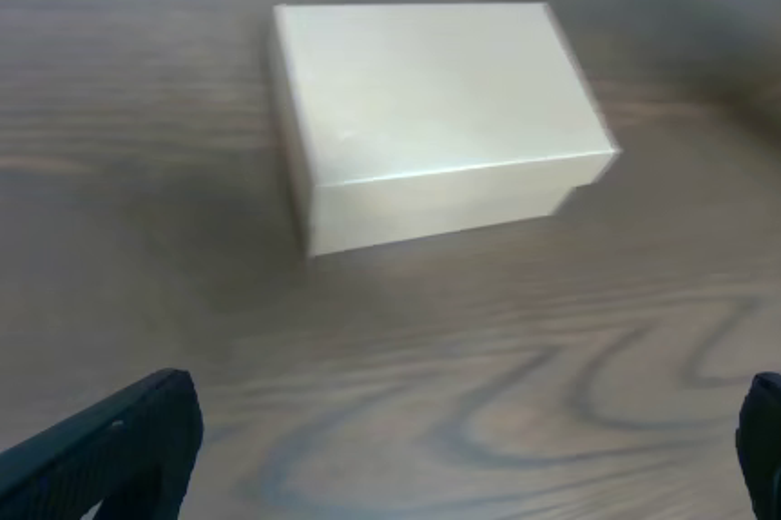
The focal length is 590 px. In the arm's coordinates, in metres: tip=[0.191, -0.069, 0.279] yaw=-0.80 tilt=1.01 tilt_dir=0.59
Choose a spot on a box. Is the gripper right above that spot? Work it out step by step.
Box: at (446, 136)
Spot straight below the gripper: (318, 498)
Error right in the picture ~ 0.042 m
Error up in the picture ~ 0.188 m
Picture right, in the arm's axes = (cos(yaw), sin(yaw)) = (cos(-0.80), sin(-0.80)) = (0.697, -0.717)
Picture up, in the arm's axes = (-sin(yaw), cos(yaw)) = (0.717, 0.697)
Move = error right * picture right + error up * picture up = 0.042 * (0.697, -0.717) + 0.188 * (0.717, 0.697) = (0.164, 0.101) m
Goal = tip + move = (0.191, -0.069) + (0.164, 0.101) = (0.355, 0.032) m
Distance to move = sqrt(0.164**2 + 0.101**2) = 0.193 m
Lined up (within 0.02 m)? 0.193 >= 0.02, so no
